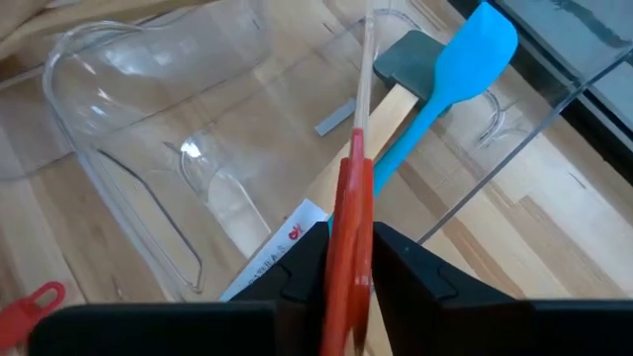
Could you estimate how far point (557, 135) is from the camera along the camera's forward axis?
0.837ft

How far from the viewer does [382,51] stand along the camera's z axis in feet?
0.89

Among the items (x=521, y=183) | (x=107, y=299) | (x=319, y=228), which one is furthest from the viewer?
(x=521, y=183)

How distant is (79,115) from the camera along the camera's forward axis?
24.2cm

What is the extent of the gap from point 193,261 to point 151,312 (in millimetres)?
200

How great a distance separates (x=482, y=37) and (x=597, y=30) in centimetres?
16.5

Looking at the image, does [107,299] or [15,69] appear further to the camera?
[15,69]

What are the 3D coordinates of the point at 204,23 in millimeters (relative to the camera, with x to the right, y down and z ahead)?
(-101, -132, 270)

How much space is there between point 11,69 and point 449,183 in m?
0.35

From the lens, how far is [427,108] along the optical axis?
0.21 meters

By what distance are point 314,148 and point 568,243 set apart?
200 mm

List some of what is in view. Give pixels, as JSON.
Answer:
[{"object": "red-handled utensil", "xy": [353, 212]}, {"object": "clear tray", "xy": [119, 119]}]

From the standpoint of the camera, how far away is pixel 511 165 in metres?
0.25

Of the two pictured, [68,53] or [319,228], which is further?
[68,53]

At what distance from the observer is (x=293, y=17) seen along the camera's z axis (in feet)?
0.91

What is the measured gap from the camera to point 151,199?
8.94 inches

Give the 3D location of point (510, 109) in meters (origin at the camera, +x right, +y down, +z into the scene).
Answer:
(0.155, -0.056, 0.260)

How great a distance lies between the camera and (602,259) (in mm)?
230
